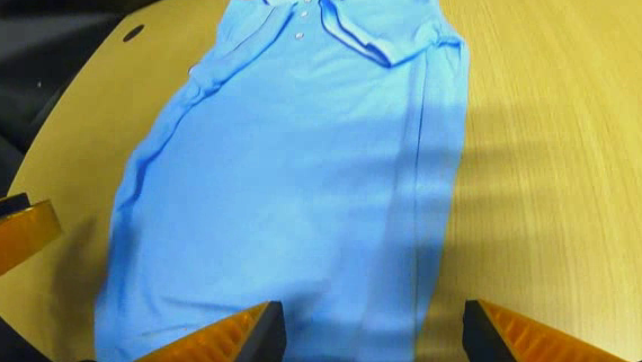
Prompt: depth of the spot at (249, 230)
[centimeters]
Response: 25.8 centimeters

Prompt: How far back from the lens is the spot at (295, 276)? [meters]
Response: 0.227 meters

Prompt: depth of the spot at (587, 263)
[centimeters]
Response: 16.4 centimeters

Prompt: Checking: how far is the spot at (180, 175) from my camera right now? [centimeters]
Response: 31.2 centimeters

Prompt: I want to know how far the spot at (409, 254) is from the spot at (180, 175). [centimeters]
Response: 21.5 centimeters

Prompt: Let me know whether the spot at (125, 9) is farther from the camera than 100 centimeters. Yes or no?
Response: no

